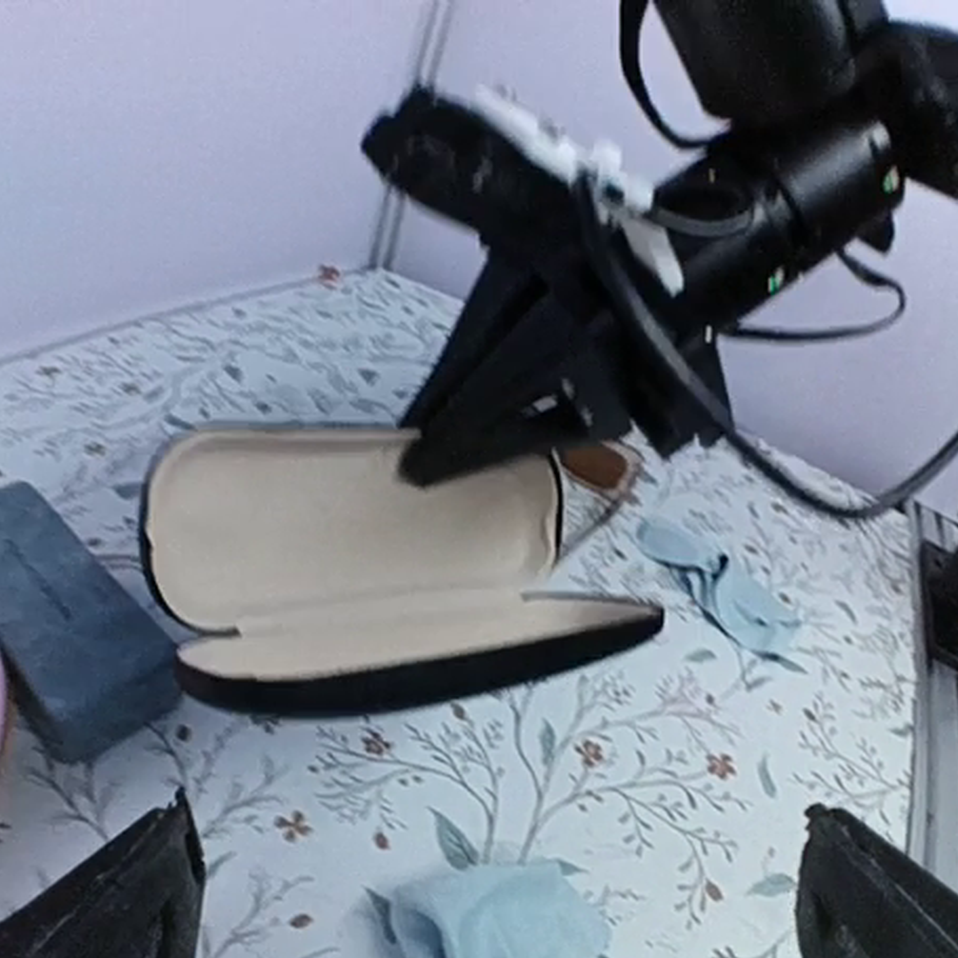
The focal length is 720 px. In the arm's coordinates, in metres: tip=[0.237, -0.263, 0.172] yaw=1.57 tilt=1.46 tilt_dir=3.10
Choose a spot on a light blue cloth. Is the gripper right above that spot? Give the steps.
Light blue cloth: at (493, 935)
Spot straight below the gripper: below the image
Error right in the image ≈ 0.045 m
Error up in the image ≈ 0.058 m
Image right, in the arm's axes = (cos(yaw), sin(yaw)) = (cos(1.57), sin(1.57)) = (0.001, 1.000)
Image up, in the arm's axes = (-sin(yaw), cos(yaw)) = (-1.000, 0.001)
Move = error right × image right + error up × image up = 0.045 × (0.001, 1.000) + 0.058 × (-1.000, 0.001) = (-0.058, 0.045) m
New position = tip + move = (0.237, -0.263) + (-0.058, 0.045) = (0.179, -0.218) m
Distance to move = √((-0.058)² + 0.045²) = 0.073 m
Lined up (within 0.02 m)? 0.073 ≥ 0.02, so no
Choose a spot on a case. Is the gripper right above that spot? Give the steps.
Case: at (344, 590)
Spot straight below the gripper: below the image
Error right in the image ≈ -0.032 m
Error up in the image ≈ 0.126 m
Image right, in the arm's axes = (cos(yaw), sin(yaw)) = (cos(1.57), sin(1.57)) = (0.001, 1.000)
Image up, in the arm's axes = (-sin(yaw), cos(yaw)) = (-1.000, 0.001)
Move = error right × image right + error up × image up = -0.032 × (0.001, 1.000) + 0.126 × (-1.000, 0.001) = (-0.126, -0.032) m
New position = tip + move = (0.237, -0.263) + (-0.126, -0.032) = (0.111, -0.295) m
Distance to move = √((-0.126)² + (-0.032)²) = 0.130 m
Lined up (within 0.02 m)? 0.130 ≥ 0.02, so no
